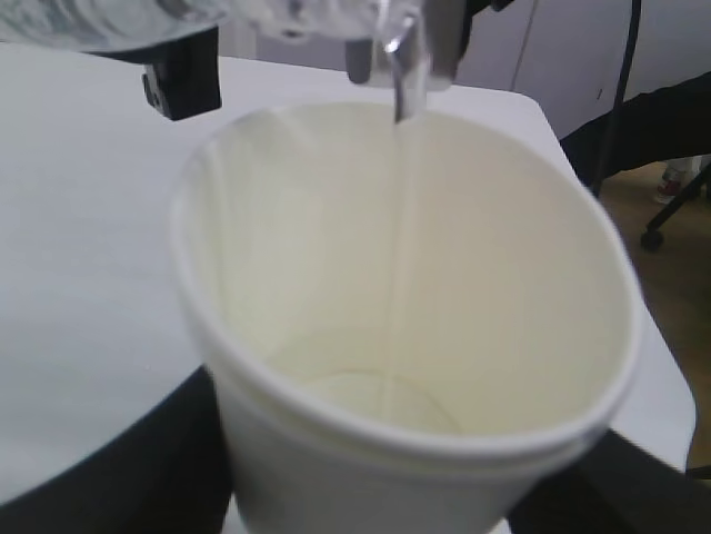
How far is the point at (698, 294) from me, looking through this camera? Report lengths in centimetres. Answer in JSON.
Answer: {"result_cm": 155.6}
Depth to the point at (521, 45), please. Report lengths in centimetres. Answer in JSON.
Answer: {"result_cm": 158.8}
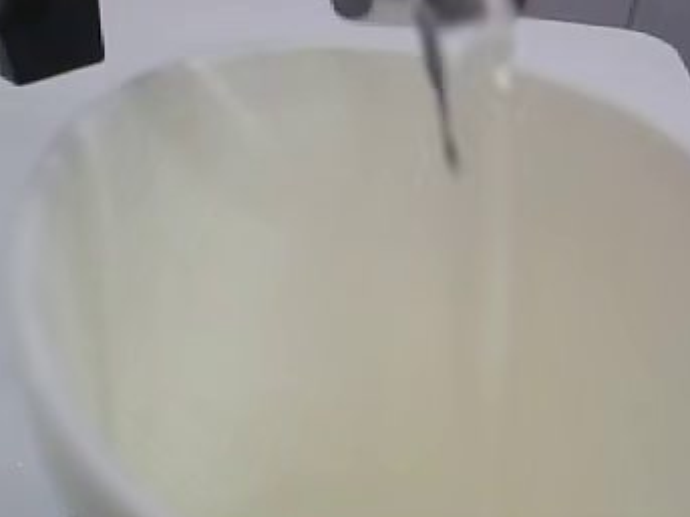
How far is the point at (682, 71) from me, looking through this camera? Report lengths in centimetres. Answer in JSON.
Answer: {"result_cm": 55.4}
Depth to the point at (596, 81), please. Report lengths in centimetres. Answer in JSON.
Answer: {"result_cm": 53.5}
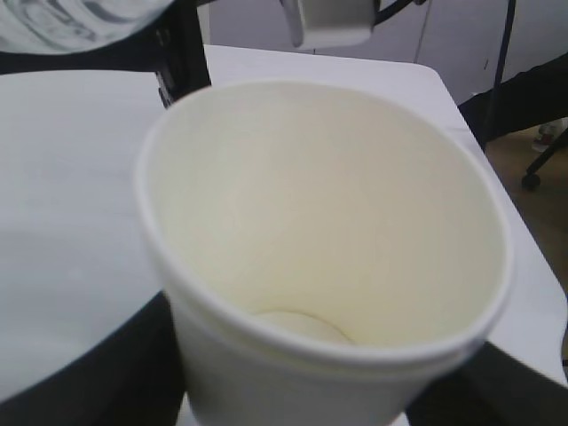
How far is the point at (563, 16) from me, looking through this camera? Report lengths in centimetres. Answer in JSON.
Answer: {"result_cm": 155.9}
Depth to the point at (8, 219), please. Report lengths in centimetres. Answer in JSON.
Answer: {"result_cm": 28.4}
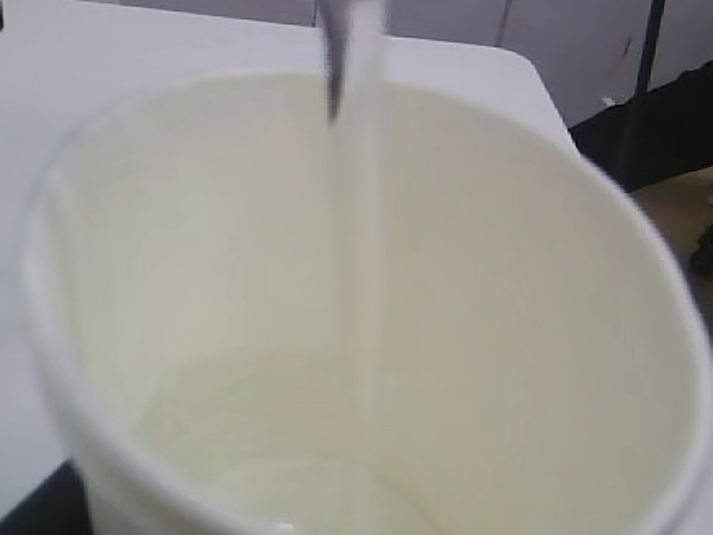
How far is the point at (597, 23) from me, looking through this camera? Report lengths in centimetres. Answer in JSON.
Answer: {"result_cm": 174.1}
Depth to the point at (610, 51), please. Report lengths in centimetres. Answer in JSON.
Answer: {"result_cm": 179.0}
